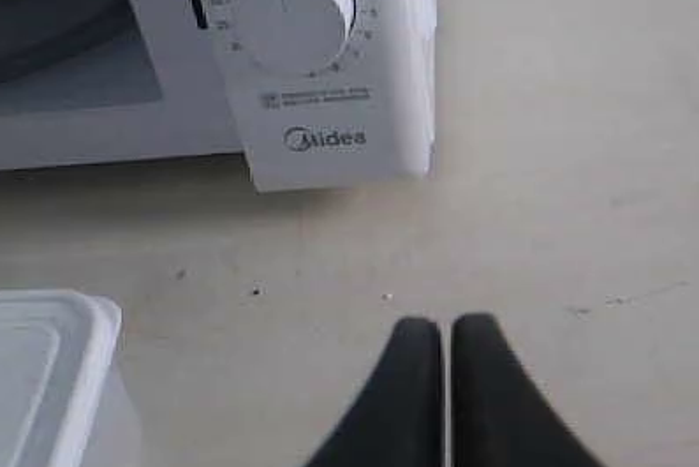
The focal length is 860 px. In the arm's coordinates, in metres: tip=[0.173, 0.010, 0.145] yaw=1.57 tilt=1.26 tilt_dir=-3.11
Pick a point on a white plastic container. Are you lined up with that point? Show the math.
White plastic container: at (14, 441)
Going straight down, the gripper lands: below the image
Gap right in the image ≈ -0.132 m
Gap up in the image ≈ 0.070 m
Image right, in the arm's axes = (cos(yaw), sin(yaw)) = (cos(1.57), sin(1.57)) = (0.001, 1.000)
Image up, in the arm's axes = (-sin(yaw), cos(yaw)) = (-1.000, 0.001)
Move = gap right × image right + gap up × image up = -0.132 × (0.001, 1.000) + 0.070 × (-1.000, 0.001) = (-0.070, -0.132) m
New position = tip + move = (0.173, 0.010) + (-0.070, -0.132) = (0.103, -0.122) m
Length of the move = √((-0.070)² + (-0.132)²) = 0.149 m
Lined up (within 0.02 m)? 0.149 ≥ 0.02, so no
